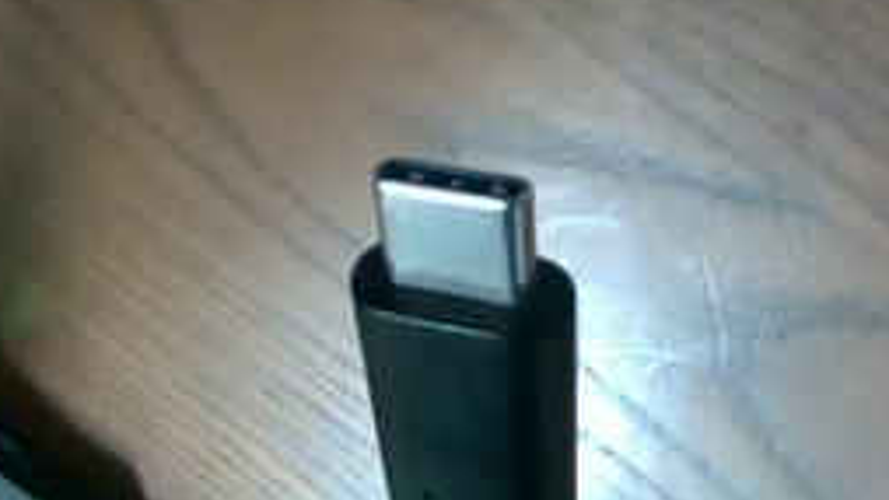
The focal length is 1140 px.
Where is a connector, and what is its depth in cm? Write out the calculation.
Location: (460, 298)
Endpoints: (377, 414), (577, 378)
Apparent size = √((577 - 377)² + (414 - 378)²) = 203 px
Actual size ≈ 1.6 cm
Distance from the camera = focal length × actual size / apparent size = 1140 × 1.6 / 203 = 9.0 cm
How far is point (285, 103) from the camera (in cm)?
33.7
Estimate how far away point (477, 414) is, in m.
0.085
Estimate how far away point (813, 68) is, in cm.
27.9
